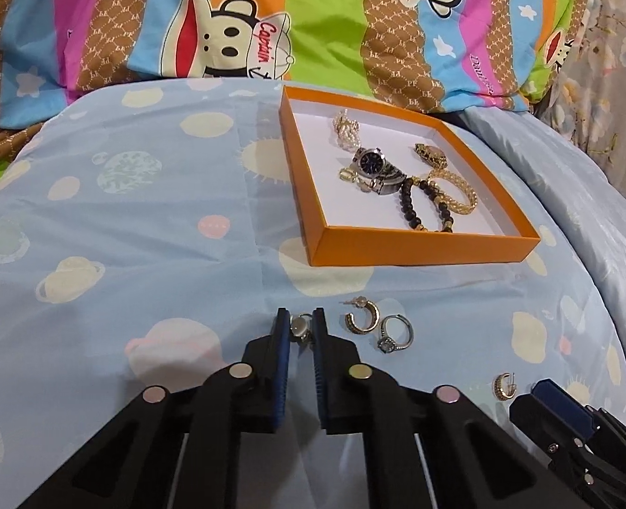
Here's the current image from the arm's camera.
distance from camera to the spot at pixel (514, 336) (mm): 157
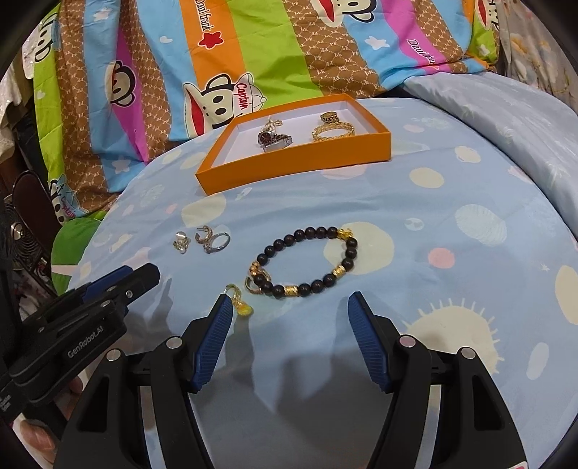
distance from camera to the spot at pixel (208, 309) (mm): 145
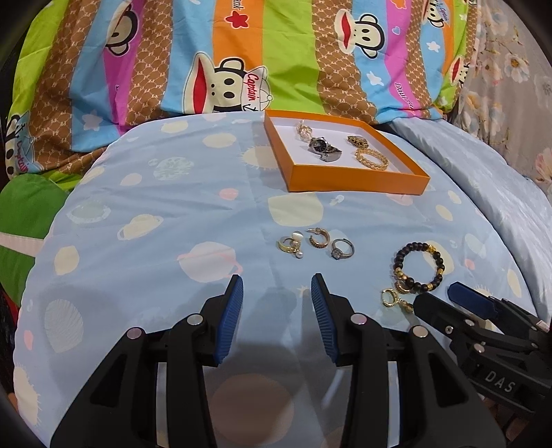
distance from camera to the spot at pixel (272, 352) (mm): 111
